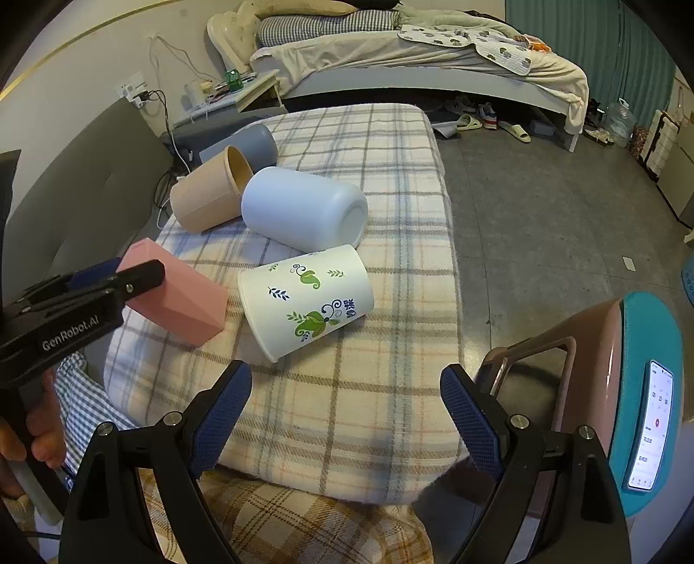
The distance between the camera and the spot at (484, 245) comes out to 84.0 cm.
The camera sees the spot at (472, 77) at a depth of 94.8 cm.
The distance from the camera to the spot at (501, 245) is 82.9 cm.
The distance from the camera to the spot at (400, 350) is 19.4 cm.
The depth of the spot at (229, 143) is 30.1 cm.
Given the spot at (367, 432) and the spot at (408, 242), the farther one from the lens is the spot at (408, 242).
